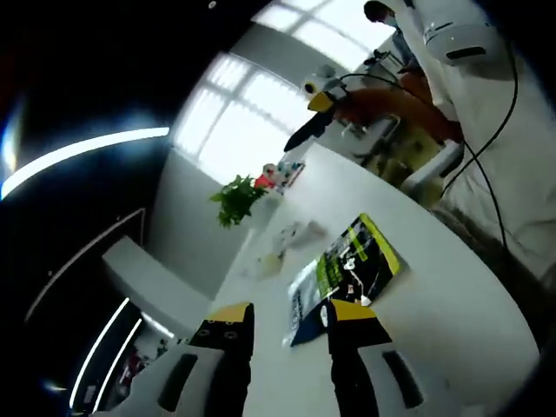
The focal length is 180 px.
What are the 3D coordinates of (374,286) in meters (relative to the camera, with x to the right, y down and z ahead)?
(0.072, 0.055, 0.132)

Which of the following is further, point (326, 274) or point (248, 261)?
point (248, 261)

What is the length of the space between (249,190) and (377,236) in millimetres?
942

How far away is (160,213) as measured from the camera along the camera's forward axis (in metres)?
2.768

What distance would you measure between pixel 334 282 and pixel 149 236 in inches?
160.29

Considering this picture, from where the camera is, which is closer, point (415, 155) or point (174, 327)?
point (415, 155)

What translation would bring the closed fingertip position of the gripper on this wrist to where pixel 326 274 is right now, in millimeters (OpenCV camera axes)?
(48, 13, 81)

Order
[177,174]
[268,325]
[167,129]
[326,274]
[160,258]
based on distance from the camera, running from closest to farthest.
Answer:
[326,274] → [268,325] → [167,129] → [177,174] → [160,258]

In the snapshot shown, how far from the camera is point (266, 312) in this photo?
29.6 cm

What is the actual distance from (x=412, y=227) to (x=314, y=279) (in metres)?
0.132

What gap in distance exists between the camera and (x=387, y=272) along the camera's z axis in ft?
0.416

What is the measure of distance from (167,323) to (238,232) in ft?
6.328

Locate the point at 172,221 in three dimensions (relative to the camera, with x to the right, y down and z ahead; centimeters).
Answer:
(-202.6, 3.2, 280.2)

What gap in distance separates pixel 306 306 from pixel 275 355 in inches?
3.09

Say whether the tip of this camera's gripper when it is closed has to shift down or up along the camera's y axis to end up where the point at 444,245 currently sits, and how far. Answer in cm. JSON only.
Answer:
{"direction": "up", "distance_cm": 3.2}

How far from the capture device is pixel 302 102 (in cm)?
201.2

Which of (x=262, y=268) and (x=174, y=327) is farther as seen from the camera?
(x=174, y=327)

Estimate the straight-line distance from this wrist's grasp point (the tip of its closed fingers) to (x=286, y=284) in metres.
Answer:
0.189

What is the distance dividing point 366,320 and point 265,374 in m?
0.179

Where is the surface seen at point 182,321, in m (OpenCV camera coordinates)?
(-1.505, 1.455, 2.025)

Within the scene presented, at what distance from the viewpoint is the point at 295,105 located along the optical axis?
80.02 inches

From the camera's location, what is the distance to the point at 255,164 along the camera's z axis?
2.402 m

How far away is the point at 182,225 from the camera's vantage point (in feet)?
9.226

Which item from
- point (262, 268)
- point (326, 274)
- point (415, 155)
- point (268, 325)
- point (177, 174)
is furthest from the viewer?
point (177, 174)

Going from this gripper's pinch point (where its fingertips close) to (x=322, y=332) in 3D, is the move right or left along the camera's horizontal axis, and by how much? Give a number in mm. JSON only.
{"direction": "right", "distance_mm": 37}

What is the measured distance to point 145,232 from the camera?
300.9 centimetres

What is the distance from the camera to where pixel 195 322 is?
2131 mm
